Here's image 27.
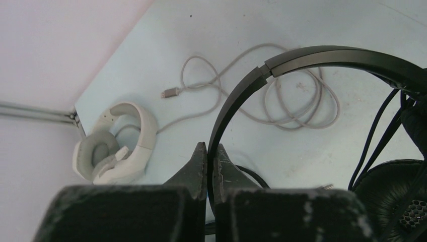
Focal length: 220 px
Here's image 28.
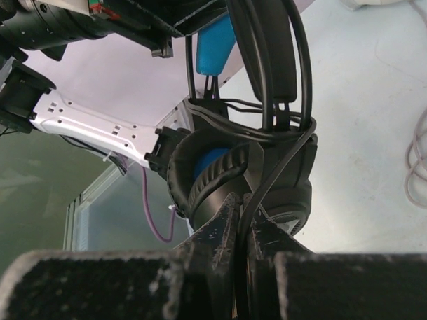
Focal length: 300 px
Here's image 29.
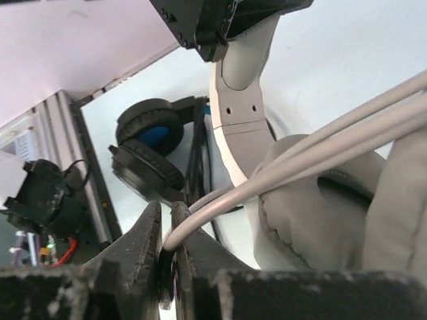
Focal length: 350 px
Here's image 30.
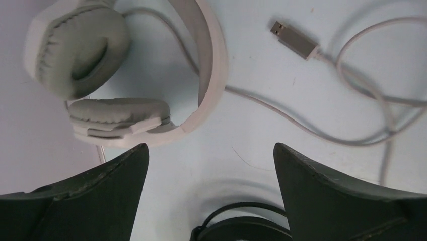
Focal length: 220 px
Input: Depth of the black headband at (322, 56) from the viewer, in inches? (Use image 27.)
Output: 3.7 inches
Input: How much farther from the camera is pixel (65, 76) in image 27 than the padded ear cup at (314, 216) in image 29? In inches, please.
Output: 17.7 inches
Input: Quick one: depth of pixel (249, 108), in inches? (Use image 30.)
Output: 9.8 inches
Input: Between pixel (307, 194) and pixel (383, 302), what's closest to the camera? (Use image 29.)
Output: Pixel (383, 302)
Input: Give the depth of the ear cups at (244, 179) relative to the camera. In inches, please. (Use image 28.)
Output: 8.0 inches
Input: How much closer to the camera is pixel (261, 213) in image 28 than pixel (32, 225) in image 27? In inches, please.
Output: 13.4 inches
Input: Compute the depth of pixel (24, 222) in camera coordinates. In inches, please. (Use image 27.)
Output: 17.4 inches
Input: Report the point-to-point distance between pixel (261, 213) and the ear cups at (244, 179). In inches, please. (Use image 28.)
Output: 3.8 inches
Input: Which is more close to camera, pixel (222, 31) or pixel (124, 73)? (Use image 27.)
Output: Pixel (222, 31)
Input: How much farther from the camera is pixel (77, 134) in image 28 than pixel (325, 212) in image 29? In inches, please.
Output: 14.7 inches
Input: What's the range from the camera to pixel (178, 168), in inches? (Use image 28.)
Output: 11.0 inches
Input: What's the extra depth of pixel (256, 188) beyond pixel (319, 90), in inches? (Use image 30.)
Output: 2.7 inches
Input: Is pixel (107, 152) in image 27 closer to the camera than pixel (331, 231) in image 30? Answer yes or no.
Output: No
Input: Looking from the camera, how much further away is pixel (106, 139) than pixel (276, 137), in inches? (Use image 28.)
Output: 13.1 inches
